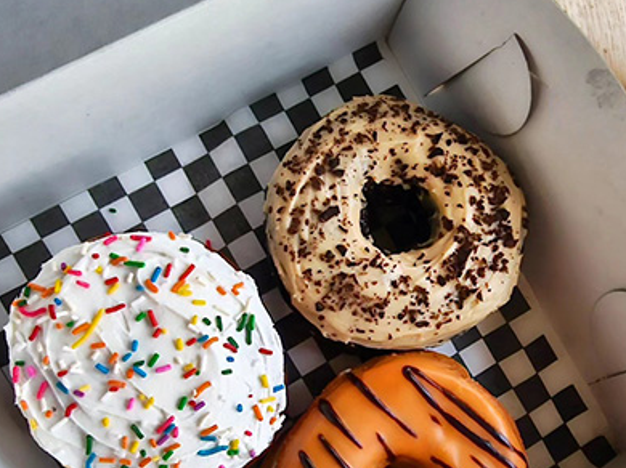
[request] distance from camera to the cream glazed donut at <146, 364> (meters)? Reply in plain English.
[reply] Roughly 0.358 meters.
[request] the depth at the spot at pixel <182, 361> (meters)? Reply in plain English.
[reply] Looks like 0.361 meters.
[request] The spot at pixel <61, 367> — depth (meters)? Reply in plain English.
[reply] The depth is 0.357 meters.
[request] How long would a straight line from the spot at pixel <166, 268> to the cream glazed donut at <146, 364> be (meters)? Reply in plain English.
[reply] About 0.031 meters apart.
